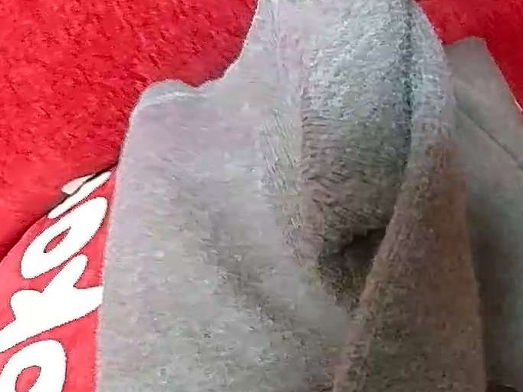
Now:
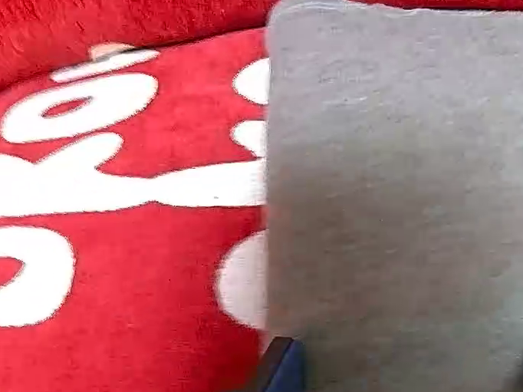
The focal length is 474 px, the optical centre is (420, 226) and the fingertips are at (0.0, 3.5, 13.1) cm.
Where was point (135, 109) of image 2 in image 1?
[94, 230]
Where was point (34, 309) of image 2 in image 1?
out of view
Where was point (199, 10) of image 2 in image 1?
[114, 136]
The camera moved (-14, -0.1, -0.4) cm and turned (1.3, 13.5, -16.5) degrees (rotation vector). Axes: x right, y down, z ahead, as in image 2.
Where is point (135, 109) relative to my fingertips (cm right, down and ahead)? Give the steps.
Same point in image 1: (94, 230)
Lens distortion: too large to triangulate
Estimated depth ≈ 24.9 cm
Right of the camera ≈ -17.7 cm
Down from the camera ≈ -7.3 cm
Offset = (right, down, depth) - fingertips = (-17.7, -7.3, 24.9) - (0.0, 3.5, 13.1) = (-17.7, -10.8, 11.8) cm
Would closing now pinch that exact spot? no
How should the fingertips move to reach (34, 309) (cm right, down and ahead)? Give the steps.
Same point in image 1: out of view, so can't triangulate
Estimated depth ≈ 16.5 cm
Right of the camera ≈ -18.1 cm
Down from the camera ≈ 3.9 cm
Offset = (right, down, depth) - fingertips = (-18.1, 3.9, 16.5) - (0.0, 3.5, 13.1) = (-18.1, 0.4, 3.4) cm
Would closing now pinch that exact spot? no
